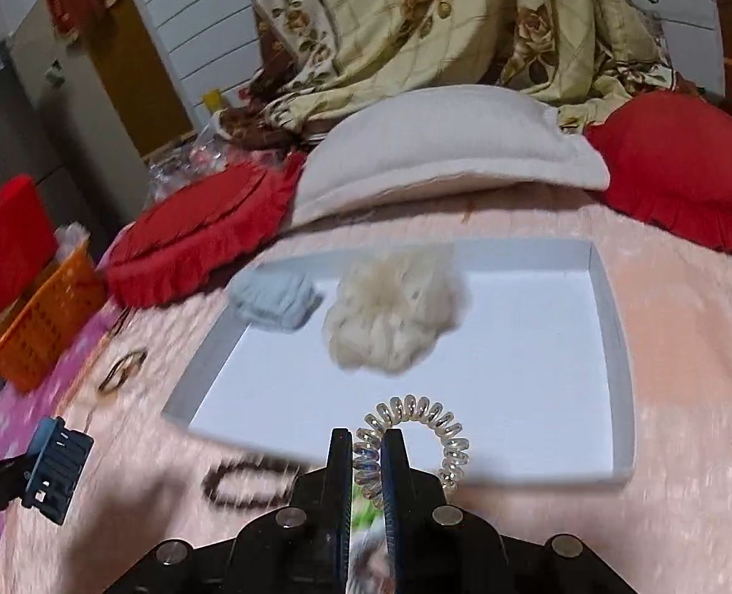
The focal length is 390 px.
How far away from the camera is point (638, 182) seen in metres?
0.343

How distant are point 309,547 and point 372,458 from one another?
5.7 cm

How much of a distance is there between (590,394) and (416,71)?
785 mm

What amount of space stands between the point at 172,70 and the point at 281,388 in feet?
4.340

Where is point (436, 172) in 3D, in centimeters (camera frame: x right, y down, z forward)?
(7.5, -13.5, 39.8)

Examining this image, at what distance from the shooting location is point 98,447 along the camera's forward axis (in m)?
0.310

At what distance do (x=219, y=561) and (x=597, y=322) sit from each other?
286 millimetres

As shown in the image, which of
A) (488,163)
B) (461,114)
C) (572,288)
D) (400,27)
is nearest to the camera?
(572,288)

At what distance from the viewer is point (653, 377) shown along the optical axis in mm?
204

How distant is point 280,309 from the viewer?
339 mm

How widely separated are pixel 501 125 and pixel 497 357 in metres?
0.267

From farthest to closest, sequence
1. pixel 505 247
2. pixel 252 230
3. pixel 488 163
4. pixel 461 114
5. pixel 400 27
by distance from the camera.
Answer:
pixel 400 27
pixel 252 230
pixel 461 114
pixel 488 163
pixel 505 247

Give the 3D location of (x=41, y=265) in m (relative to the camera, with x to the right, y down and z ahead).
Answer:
(-0.562, -0.076, 0.497)

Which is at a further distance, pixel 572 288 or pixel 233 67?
pixel 233 67

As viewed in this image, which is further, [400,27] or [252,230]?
[400,27]

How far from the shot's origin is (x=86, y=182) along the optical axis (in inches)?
55.23

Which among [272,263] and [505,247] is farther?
[272,263]

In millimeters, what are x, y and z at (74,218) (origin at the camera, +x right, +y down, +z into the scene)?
(-1119, -347, 1171)

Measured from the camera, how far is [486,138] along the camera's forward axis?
1.239ft

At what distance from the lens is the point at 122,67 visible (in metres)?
1.052

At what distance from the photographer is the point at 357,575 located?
172 millimetres

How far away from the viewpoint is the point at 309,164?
48.5cm

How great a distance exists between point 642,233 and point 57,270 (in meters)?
0.823
